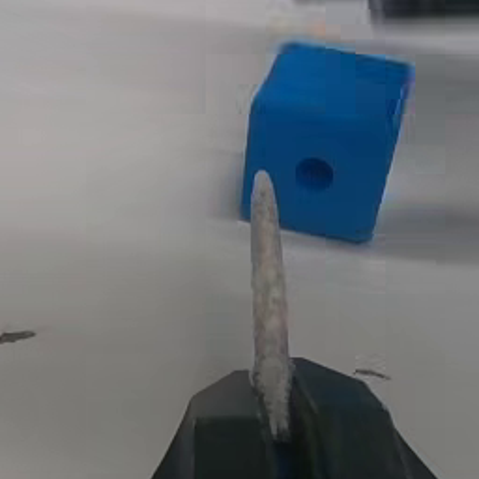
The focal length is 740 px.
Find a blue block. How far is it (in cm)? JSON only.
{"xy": [330, 139], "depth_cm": 14.1}
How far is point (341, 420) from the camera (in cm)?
7.5
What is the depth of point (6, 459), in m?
0.111
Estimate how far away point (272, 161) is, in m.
0.147
